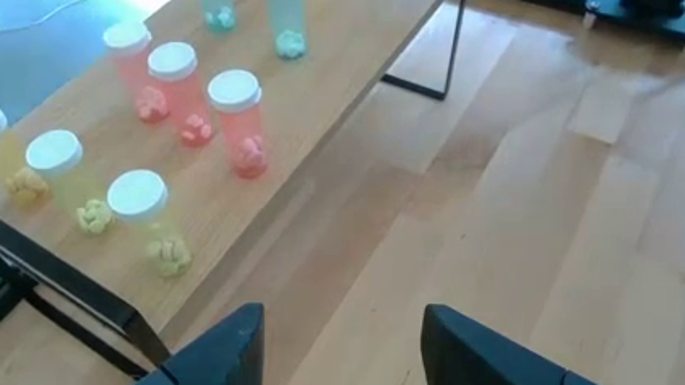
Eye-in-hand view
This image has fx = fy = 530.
Question: After a quarter turn to the left, which edge would the white cap near (138, 194) be closer to, the bottom or top?
a: bottom
b: top
Answer: a

Question: Suppose another picture is butted against this photo's right edge. Is the tiny pink-red bottle near (171, 59) nearer that shared border than the opposite edge?
a: no
b: yes
Answer: a

Question: Suppose a half-photo thumbnail must exclude the white cap near (138, 194). Which half, right or left, should it show?
a: left
b: right
Answer: b

Question: On which side of the tiny pink-red bottle near (171, 59), right or left as the camera sees it, should a brace go so it doesn't tip when the gripper pushes it sideways?
a: left
b: right
Answer: a

